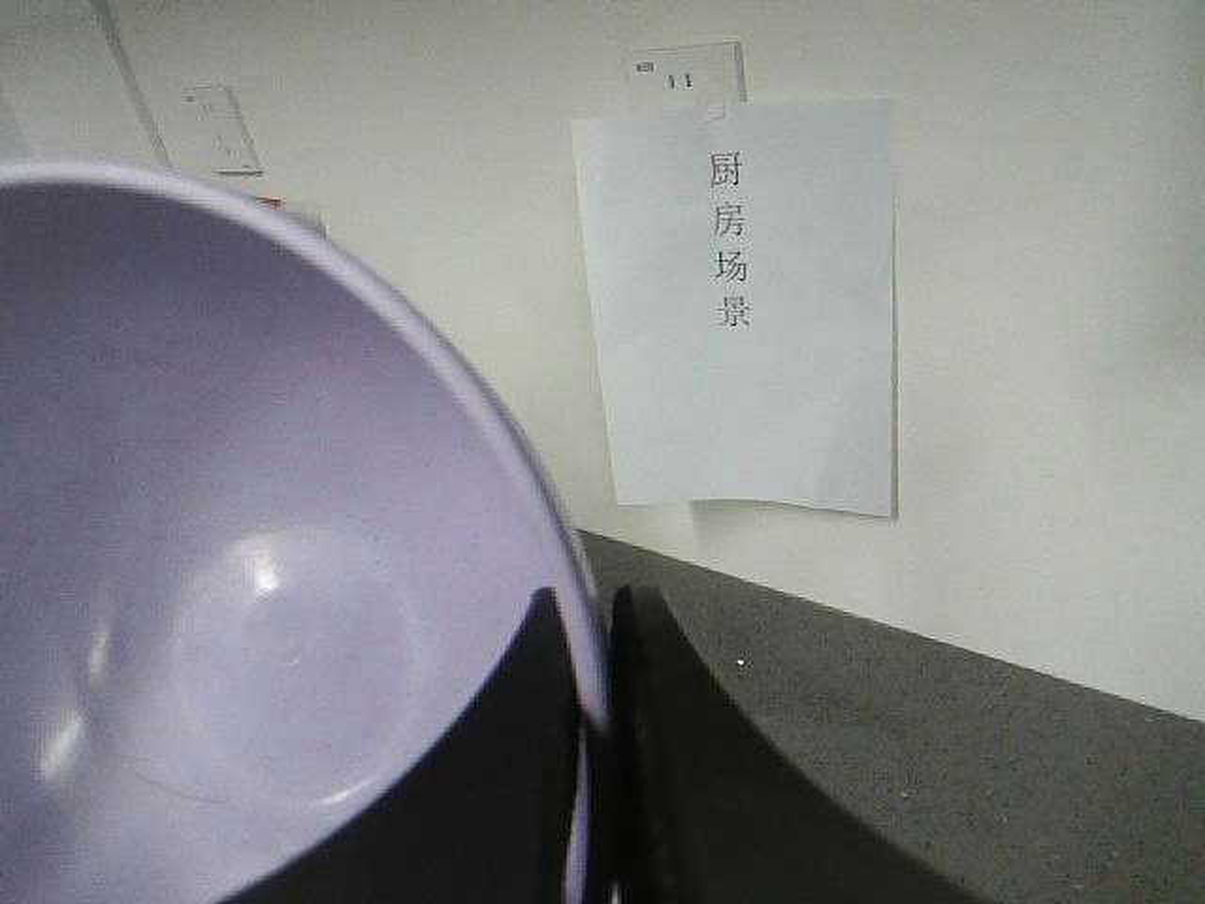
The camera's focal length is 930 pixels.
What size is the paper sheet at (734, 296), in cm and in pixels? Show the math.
Physical size ≈ 29.9 cm
Edges: (734, 104), (734, 498)
Size in the image = 498 − 104 = 394 px
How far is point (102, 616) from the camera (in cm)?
17.7
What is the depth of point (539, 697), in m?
0.087
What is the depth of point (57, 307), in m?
0.147
